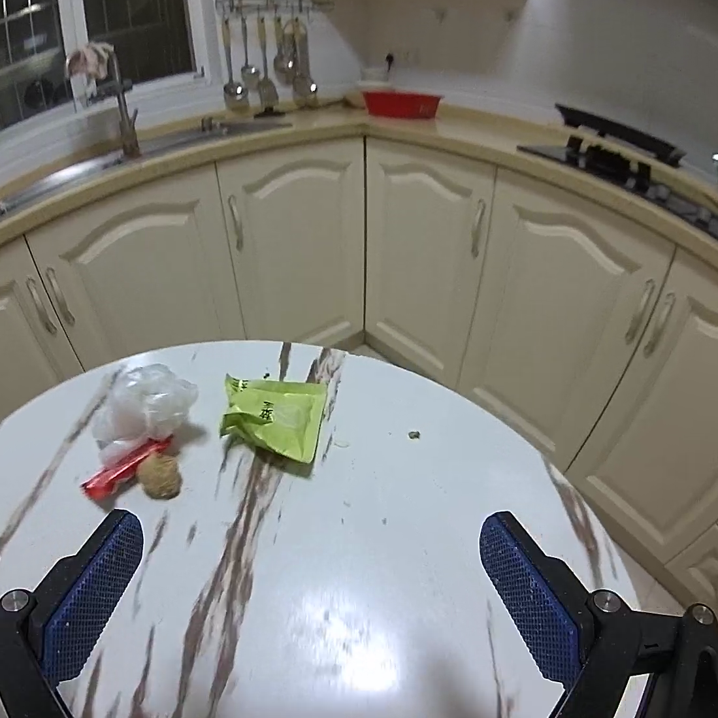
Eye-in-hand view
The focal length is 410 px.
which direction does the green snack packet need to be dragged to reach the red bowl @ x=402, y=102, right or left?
right
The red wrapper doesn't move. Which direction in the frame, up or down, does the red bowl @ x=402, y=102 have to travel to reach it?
down
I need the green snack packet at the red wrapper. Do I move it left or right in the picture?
left
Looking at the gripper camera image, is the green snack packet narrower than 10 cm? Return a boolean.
true
